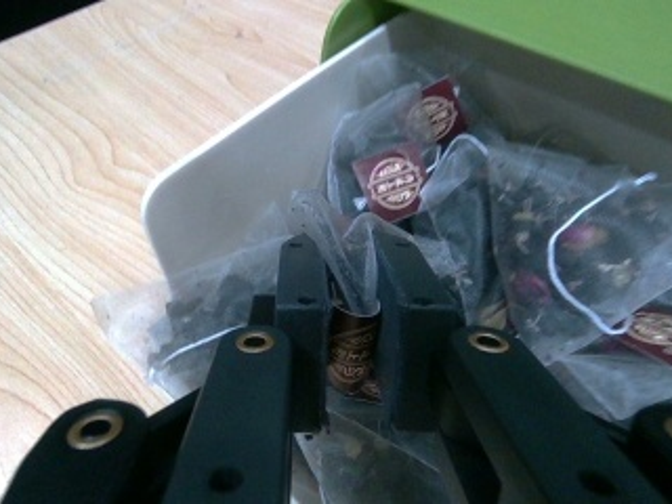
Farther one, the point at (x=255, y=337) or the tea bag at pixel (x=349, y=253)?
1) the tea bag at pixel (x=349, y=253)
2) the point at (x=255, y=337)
1
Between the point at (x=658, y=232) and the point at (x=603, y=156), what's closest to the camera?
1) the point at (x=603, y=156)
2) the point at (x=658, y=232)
2
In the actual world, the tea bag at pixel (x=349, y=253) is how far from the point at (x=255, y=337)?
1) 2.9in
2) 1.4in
2
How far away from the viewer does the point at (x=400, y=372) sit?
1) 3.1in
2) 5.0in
1
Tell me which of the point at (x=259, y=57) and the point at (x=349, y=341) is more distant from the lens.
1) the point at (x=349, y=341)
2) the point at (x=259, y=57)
2
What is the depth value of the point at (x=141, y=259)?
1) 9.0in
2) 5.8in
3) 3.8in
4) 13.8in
1
